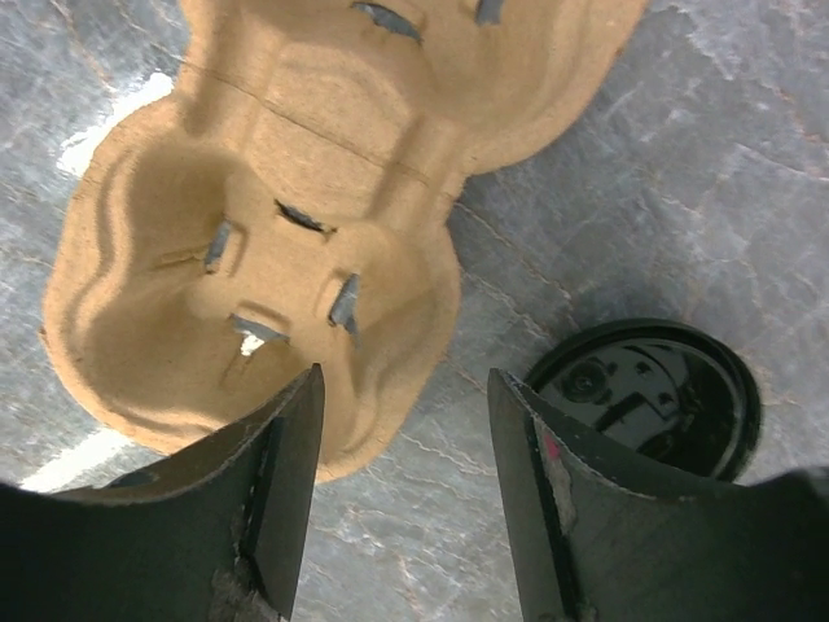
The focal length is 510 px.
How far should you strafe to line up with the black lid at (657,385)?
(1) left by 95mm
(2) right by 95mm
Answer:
(2) right by 95mm
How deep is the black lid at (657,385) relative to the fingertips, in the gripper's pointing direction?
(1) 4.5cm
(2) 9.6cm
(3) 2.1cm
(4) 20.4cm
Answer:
(3) 2.1cm
